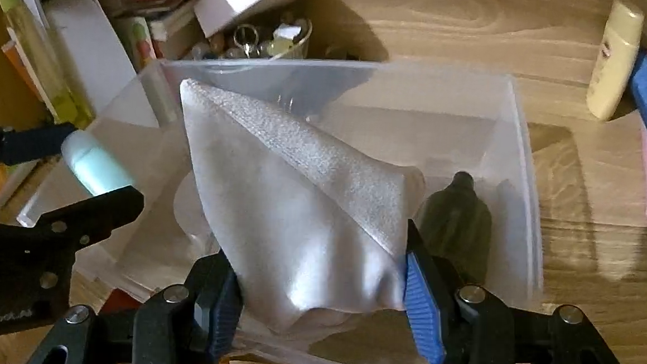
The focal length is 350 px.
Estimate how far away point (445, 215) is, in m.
0.16
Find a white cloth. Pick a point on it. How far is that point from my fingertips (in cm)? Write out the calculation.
Where the fingertips would meet: pixel (323, 240), depth ≈ 12.9 cm
White cloth: pixel (305, 216), depth ≈ 9.8 cm
Forward = object depth - fingertip depth = 9.8 - 12.9 = -3.1 cm
Right of the fingertips ≈ -0.5 cm
Down from the fingertips ≈ -1.6 cm
Distance = √(forward² + right² + down²) = √((-3.1)² + (-0.5)² + (-1.6)²) = 3.5 cm
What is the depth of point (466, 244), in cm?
14.5
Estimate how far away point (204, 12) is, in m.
0.27
